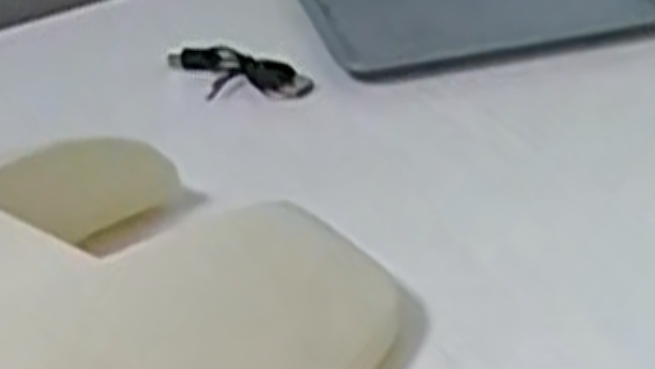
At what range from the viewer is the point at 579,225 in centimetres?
50.3

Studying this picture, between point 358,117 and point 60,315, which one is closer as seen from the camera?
point 60,315

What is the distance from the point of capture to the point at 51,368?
371 millimetres

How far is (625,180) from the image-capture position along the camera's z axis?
52.5 centimetres

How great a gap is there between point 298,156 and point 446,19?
0.437 feet

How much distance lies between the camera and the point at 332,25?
641 mm

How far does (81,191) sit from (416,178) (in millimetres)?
138

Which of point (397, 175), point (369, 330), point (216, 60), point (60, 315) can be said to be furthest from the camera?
point (216, 60)

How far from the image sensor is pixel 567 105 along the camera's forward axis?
1.888 ft

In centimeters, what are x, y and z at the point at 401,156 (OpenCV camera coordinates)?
(3.0, -1.1, 56.0)

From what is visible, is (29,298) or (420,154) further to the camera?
(420,154)

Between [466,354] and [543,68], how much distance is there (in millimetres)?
209

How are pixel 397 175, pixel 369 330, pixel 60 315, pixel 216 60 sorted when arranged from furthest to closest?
pixel 216 60
pixel 397 175
pixel 369 330
pixel 60 315

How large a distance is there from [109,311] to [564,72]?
290 millimetres

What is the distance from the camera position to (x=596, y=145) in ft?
1.790

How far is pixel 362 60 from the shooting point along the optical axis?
0.614 m

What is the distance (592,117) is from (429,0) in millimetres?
137

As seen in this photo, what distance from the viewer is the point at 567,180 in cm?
52.7

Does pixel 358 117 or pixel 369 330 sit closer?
pixel 369 330

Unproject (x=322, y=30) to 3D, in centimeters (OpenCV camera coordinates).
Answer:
(-0.2, -7.0, 63.3)

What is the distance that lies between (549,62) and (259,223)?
0.223m

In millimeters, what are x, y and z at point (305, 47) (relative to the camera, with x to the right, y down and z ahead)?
(-10, -61, 615)

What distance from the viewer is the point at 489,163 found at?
0.546 m
